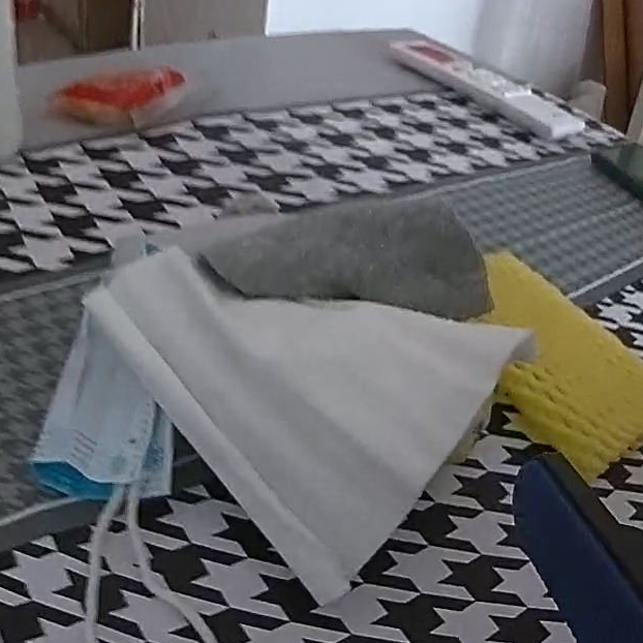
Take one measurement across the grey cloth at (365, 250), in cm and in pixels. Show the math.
True size: about 8.7 cm
Opposite edges: (233, 237), (484, 263)
Size in the image = sqrt((484 - 233)^2 + (263 - 237)^2) = 252 px
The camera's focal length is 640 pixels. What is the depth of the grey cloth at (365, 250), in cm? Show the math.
Distance from the camera = focal length * true size / size in the image = 640 * 8.7 / 252 = 22.1 cm
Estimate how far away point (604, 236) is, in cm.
33.4
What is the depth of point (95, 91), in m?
0.39
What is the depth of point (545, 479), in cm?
9.4
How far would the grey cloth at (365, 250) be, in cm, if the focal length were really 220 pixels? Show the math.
Distance from the camera = focal length * true size / size in the image = 220 * 8.7 / 252 = 7.6 cm
